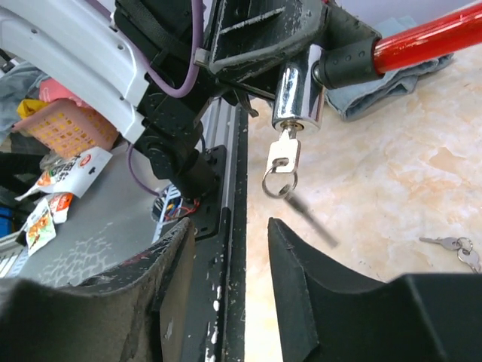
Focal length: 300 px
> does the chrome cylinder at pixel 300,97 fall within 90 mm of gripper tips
Yes
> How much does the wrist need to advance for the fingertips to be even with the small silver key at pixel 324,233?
9 cm
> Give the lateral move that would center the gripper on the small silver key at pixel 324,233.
Right 10 cm
